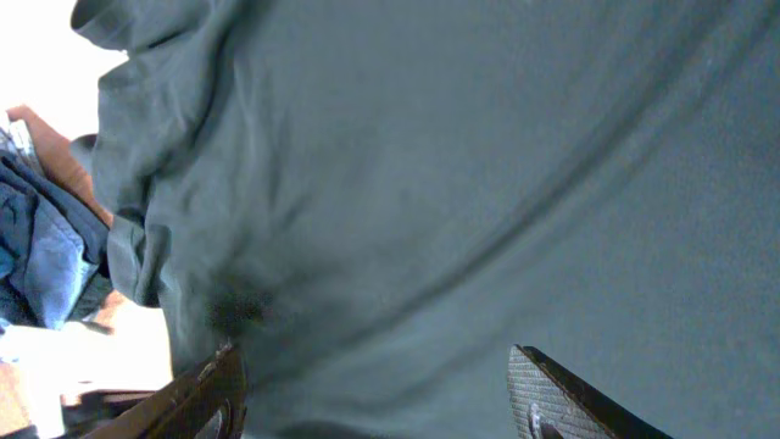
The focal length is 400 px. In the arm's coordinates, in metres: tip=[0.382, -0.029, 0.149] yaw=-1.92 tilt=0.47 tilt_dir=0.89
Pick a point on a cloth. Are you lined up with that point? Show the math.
Cloth: at (463, 183)
Spot straight below the gripper: (505, 209)
Offset right in the image ≈ -0.027 m
Offset up in the image ≈ 0.013 m
Image right, in the arm's axes = (cos(yaw), sin(yaw)) = (cos(-1.92), sin(-1.92)) = (-0.342, -0.940)
Image up, in the arm's axes = (-sin(yaw), cos(yaw)) = (0.940, -0.342)
Move = offset right * image right + offset up * image up = -0.027 * (-0.342, -0.940) + 0.013 * (0.940, -0.342) = (0.021, 0.021) m
Goal = tip + move = (0.382, -0.029) + (0.021, 0.021) = (0.403, -0.008) m
Distance to move = sqrt(0.021^2 + 0.021^2) = 0.030 m
Lined up (within 0.02 m)? 0.030 >= 0.02, so no
